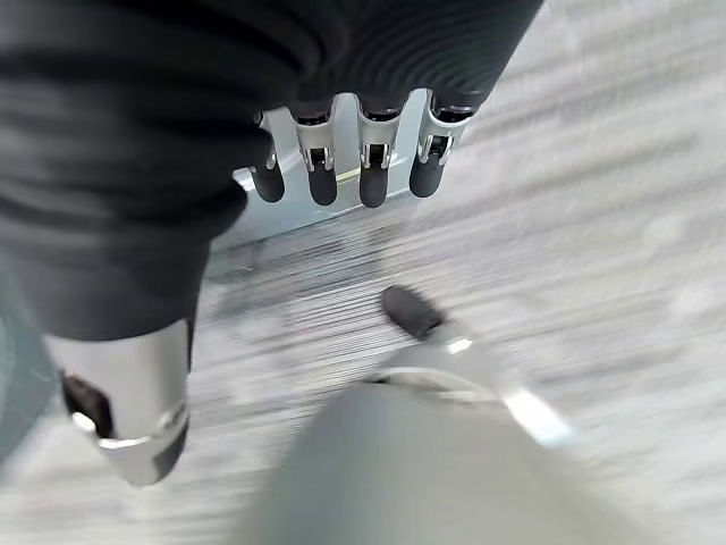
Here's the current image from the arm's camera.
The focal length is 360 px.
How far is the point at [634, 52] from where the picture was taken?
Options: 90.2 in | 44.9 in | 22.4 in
22.4 in
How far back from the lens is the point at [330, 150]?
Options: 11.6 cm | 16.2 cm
16.2 cm
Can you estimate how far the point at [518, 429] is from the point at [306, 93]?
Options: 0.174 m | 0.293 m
0.174 m
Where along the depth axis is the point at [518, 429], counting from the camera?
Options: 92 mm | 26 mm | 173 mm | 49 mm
173 mm
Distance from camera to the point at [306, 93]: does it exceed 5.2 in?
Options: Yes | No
No
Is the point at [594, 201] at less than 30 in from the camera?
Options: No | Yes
Yes
